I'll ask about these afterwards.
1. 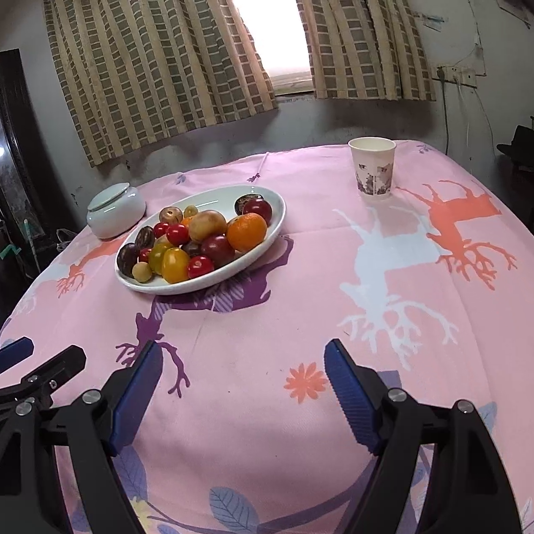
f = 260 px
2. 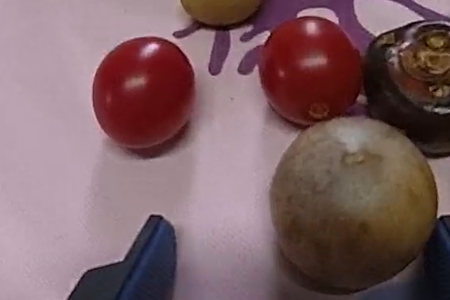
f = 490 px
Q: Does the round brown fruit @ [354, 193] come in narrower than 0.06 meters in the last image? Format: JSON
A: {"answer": true}
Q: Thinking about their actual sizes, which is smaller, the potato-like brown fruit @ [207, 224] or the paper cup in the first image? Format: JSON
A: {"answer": "potato-like brown fruit"}
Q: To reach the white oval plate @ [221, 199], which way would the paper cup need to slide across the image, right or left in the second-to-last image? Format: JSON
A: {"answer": "left"}
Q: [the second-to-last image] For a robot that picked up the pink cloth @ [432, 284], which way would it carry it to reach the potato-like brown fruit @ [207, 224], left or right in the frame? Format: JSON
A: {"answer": "left"}
